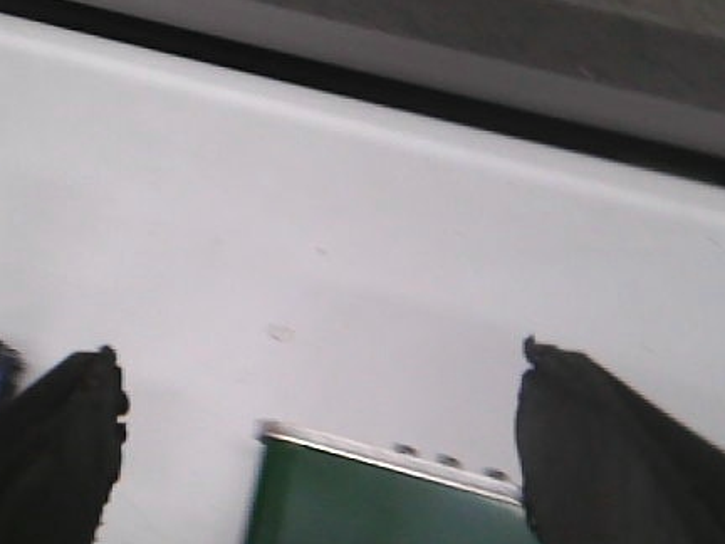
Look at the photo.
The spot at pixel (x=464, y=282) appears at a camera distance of 35 cm.
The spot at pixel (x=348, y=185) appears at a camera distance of 36 cm.
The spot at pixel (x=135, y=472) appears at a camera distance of 31 cm.
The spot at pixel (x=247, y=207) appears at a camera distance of 35 cm.
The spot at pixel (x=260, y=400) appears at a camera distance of 32 cm.
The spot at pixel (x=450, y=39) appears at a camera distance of 32 cm.
